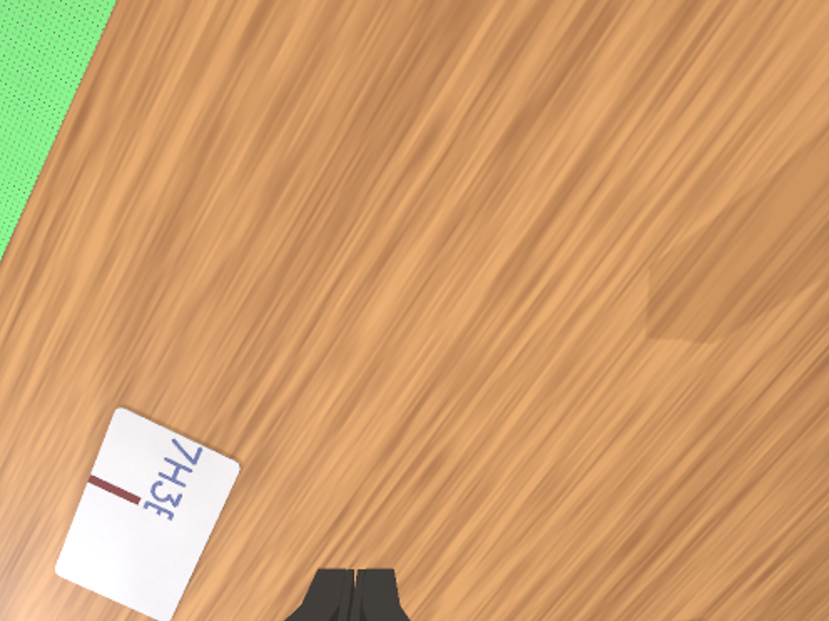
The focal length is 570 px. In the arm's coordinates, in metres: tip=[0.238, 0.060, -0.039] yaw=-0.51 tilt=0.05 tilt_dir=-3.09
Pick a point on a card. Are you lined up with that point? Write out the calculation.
Card: at (146, 514)
Spot straight below the gripper: (374, 510)
Error right in the picture ≈ -0.095 m
Error up in the picture ≈ -0.005 m
Picture right, in the arm's axes = (cos(yaw), sin(yaw)) = (cos(-0.51), sin(-0.51)) = (0.873, -0.488)
Picture up, in the arm's axes = (-sin(yaw), cos(yaw)) = (0.488, 0.873)
Move = error right × picture right + error up × picture up = -0.095 × (0.873, -0.488) + (-0.005) × (0.488, 0.873) = (-0.085, 0.042) m
New position = tip + move = (0.238, 0.060) + (-0.085, 0.042) = (0.153, 0.102) m
Length of the move = √((-0.085)² + 0.042²) = 0.095 m
Lined up (within 0.02 m)? 0.095 ≥ 0.02, so no
